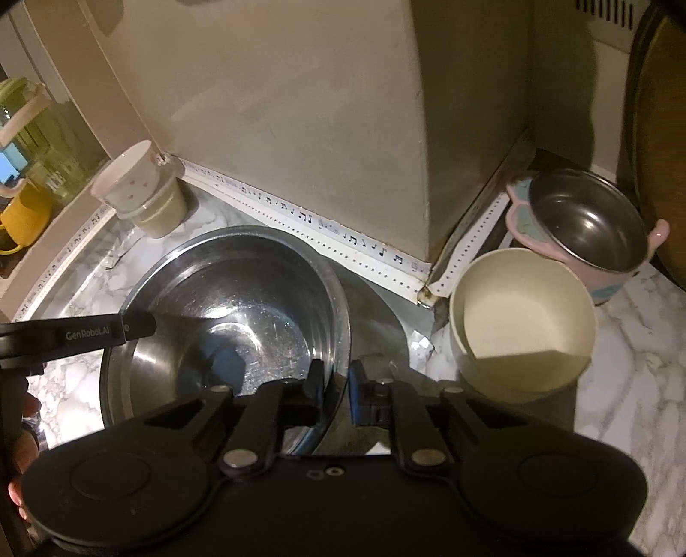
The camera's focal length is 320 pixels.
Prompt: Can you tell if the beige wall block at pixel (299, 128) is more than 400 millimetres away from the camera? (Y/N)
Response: N

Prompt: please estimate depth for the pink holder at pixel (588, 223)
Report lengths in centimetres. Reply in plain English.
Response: Seen from the camera, the pink holder at pixel (588, 223) lies at a depth of 23 centimetres.

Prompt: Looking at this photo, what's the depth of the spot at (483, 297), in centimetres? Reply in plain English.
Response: The camera is separated from the spot at (483, 297) by 25 centimetres.

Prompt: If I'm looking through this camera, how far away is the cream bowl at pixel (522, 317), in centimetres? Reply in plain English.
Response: The cream bowl at pixel (522, 317) appears at a camera distance of 24 centimetres.

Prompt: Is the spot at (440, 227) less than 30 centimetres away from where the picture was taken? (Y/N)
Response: Y

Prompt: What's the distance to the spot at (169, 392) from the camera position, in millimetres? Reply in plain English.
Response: The distance between the lens and the spot at (169, 392) is 195 millimetres.

